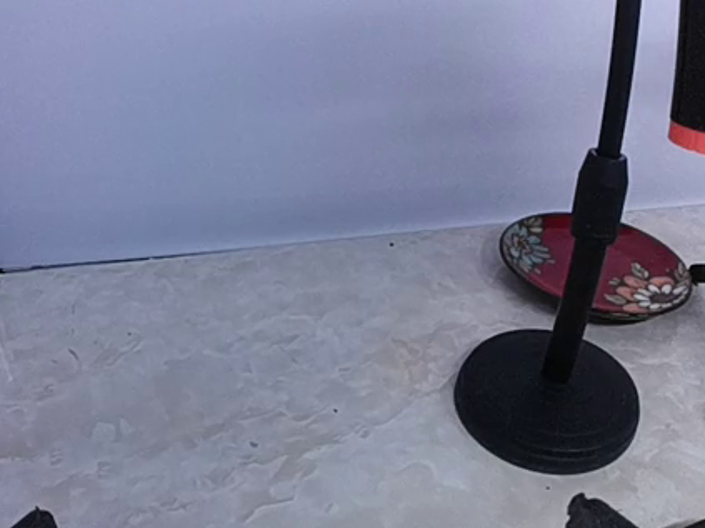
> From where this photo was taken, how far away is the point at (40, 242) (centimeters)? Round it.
46 cm
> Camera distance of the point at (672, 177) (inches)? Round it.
23 in
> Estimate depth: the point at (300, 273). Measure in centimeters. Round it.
45 cm
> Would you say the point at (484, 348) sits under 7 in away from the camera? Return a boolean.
false
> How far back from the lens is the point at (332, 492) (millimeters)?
268 mm
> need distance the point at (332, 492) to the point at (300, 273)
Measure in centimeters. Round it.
21 cm
